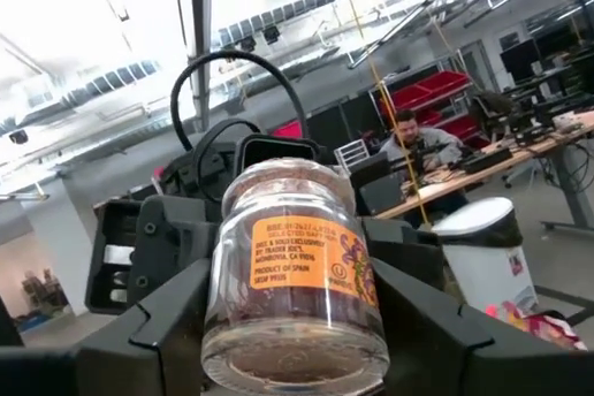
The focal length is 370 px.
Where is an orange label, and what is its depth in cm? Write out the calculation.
Location: (309, 253)
Endpoints: (252, 248), (368, 265)
Apparent span = √((368 − 252)² + (265 − 248)²) = 117 px
Real span ≈ 2.7 cm
Distance = focal length × real span ÷ apparent span = 370 × 2.7 ÷ 117 = 8.5 cm
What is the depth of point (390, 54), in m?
4.703
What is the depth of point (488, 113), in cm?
367.4
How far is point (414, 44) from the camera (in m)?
4.691
